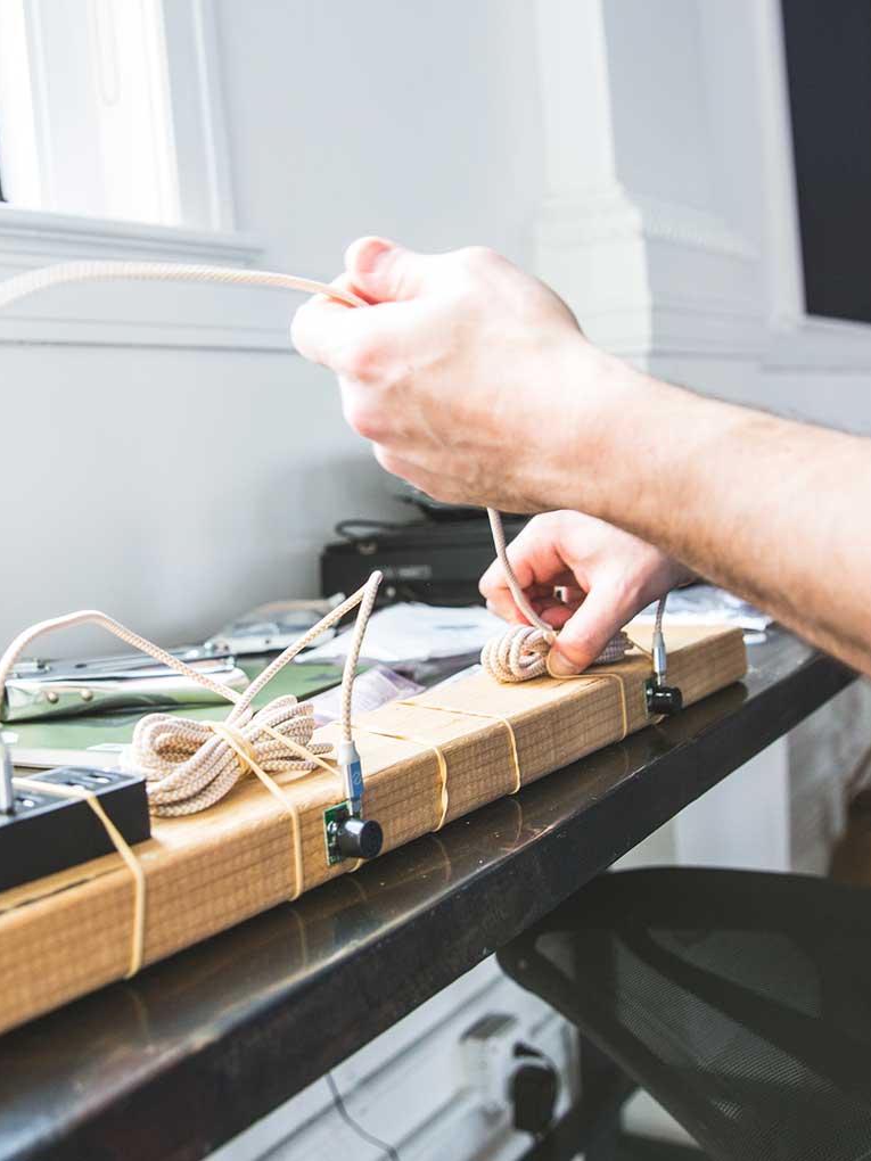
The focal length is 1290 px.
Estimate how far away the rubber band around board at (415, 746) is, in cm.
60.1
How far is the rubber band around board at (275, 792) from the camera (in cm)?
55.1
